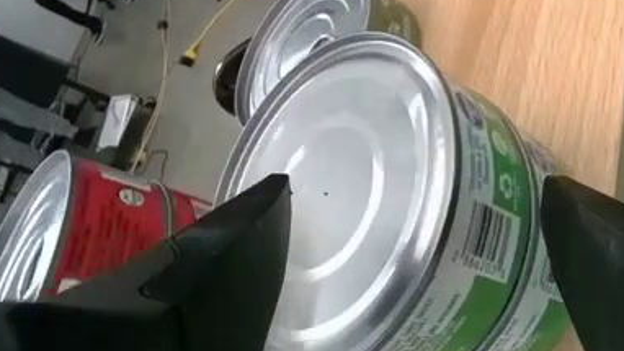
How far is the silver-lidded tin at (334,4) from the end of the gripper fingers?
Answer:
Approx. 5.3 inches
